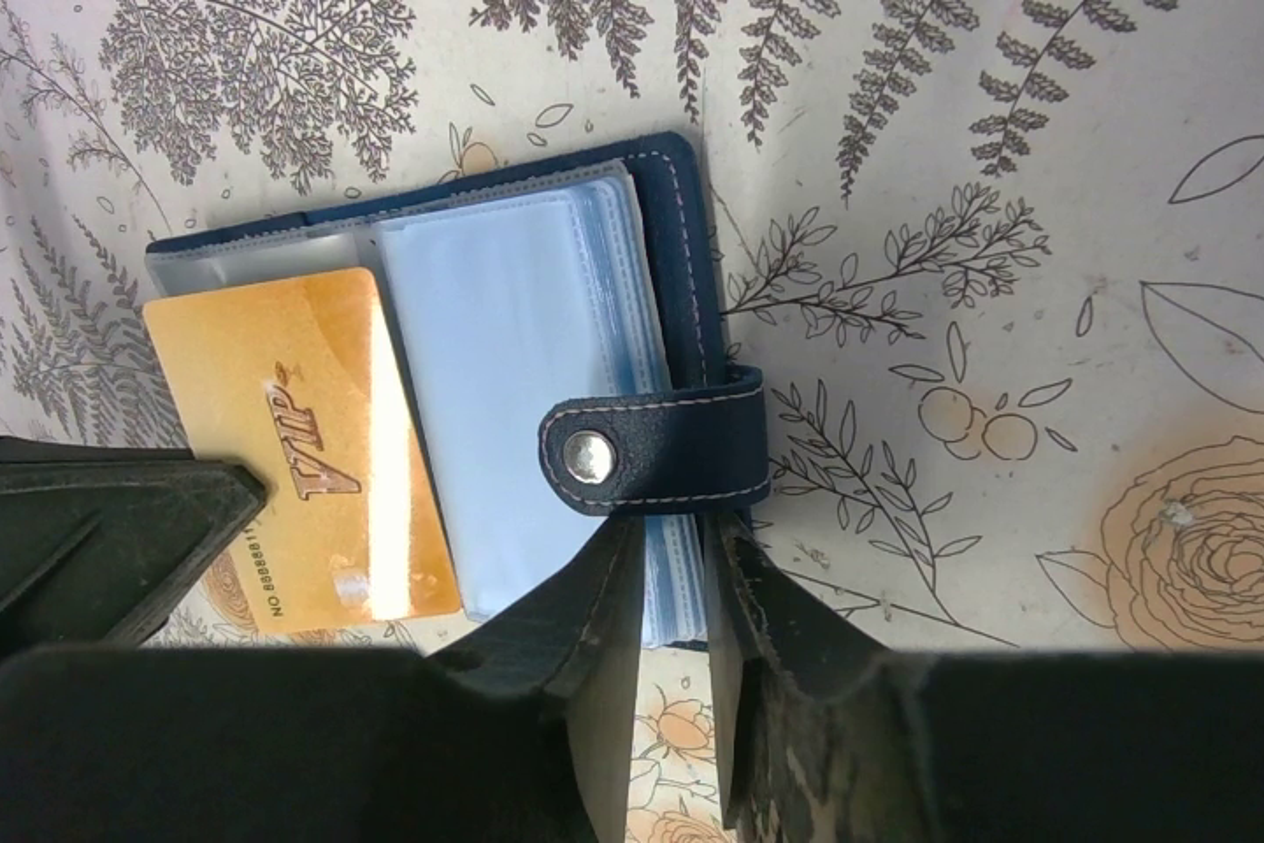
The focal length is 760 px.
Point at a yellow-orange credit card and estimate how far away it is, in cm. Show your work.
Pixel: (274, 350)
Endpoints: (256, 286), (349, 624)
Apparent size = √((349 − 256)² + (624 − 286)²) = 351 px
Real size ≈ 8.4 cm
Distance = focal length × real size / apparent size = 760 × 8.4 / 351 = 18.2 cm
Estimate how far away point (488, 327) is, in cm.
15.3
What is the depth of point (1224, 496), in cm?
11.0
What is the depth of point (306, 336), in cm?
16.4
